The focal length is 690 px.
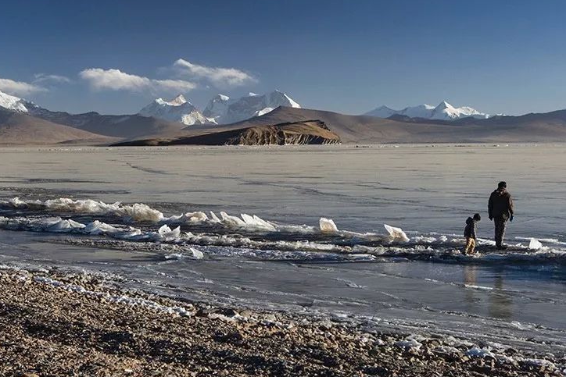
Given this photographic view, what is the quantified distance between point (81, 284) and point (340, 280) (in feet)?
12.5

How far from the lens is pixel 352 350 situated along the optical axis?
655 centimetres

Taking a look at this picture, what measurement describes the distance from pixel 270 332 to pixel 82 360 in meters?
2.03

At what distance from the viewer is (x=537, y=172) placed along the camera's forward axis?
38.1m

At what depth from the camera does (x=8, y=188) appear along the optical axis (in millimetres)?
28126

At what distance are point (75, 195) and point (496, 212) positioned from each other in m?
16.7

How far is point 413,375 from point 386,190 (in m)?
20.8

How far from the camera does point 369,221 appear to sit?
17389 mm

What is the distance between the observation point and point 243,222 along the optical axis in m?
16.4

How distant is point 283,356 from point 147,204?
16.2 meters

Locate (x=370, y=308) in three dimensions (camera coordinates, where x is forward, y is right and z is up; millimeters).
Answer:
(8666, 1106, -1513)

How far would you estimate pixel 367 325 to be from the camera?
777 cm

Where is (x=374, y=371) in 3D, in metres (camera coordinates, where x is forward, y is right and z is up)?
(5.91, 0.79, -1.57)

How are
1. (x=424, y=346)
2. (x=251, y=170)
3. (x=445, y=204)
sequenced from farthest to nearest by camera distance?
1. (x=251, y=170)
2. (x=445, y=204)
3. (x=424, y=346)

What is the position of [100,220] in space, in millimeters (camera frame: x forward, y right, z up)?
(17976, -4767, -837)

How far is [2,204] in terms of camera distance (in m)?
21.6

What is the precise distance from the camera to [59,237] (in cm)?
1520

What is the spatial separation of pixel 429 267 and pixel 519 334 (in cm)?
415

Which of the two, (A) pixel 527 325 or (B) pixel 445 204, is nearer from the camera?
(A) pixel 527 325

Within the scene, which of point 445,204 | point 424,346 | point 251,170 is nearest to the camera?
point 424,346

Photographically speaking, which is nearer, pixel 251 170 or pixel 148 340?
pixel 148 340

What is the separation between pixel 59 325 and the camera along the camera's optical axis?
7055mm

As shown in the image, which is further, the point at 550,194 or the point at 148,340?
the point at 550,194
